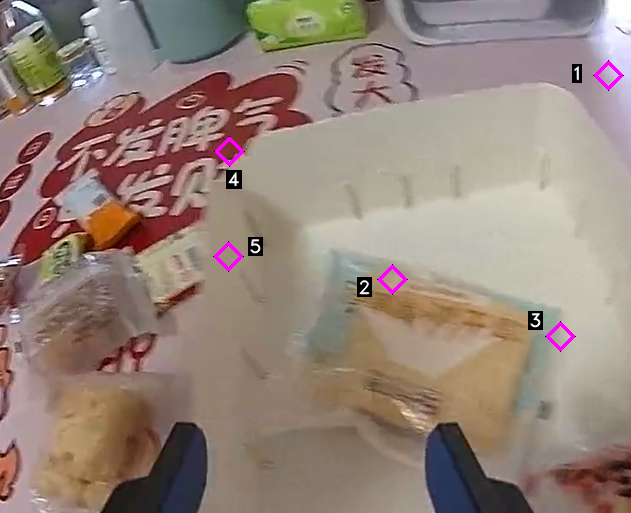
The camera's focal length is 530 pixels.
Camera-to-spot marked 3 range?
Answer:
29.1 cm
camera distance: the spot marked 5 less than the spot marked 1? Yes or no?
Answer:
yes
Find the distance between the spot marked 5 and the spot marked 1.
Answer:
42.3 cm
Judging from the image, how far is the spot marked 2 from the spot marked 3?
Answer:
10.9 cm
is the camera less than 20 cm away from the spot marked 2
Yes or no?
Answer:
no
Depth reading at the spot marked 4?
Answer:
49.1 cm
